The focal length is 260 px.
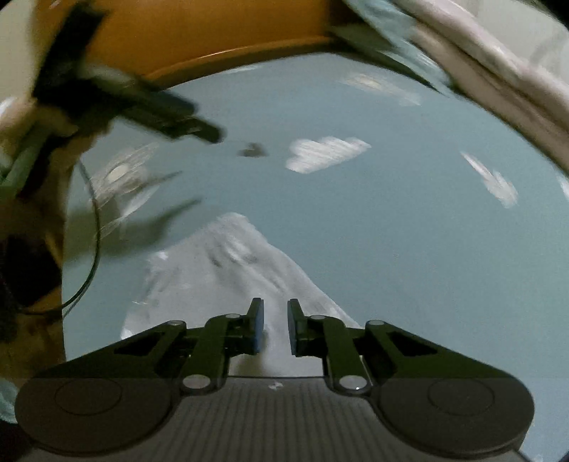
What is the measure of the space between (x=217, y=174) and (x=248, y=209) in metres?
0.08

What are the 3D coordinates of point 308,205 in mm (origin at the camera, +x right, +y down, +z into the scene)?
(36, -41, 275)

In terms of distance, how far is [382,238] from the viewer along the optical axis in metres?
0.24

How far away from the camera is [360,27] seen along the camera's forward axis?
0.58 m

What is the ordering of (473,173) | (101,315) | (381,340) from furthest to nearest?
(473,173) → (101,315) → (381,340)

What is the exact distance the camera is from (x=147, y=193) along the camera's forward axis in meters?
0.31

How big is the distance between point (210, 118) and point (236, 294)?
0.34m

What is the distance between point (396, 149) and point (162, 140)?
36.3 cm

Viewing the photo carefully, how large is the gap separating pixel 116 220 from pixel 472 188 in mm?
465

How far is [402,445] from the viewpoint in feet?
0.11

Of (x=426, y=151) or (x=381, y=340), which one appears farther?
(x=426, y=151)

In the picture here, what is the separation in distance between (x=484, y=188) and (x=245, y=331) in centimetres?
37.1

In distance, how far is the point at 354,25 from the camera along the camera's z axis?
596 millimetres

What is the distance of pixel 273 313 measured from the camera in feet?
0.66

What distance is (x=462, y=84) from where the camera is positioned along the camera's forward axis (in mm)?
482

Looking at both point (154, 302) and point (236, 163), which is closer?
point (154, 302)

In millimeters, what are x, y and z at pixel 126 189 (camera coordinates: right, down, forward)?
(-203, -76, 319)

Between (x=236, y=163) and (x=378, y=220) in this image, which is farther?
(x=236, y=163)

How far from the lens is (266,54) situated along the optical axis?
2.116ft

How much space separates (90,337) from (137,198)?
182 millimetres

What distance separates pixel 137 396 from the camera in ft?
0.15

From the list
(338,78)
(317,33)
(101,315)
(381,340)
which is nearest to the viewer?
(381,340)

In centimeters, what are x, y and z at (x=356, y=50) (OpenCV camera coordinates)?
(27.0, -64.5, 67.6)
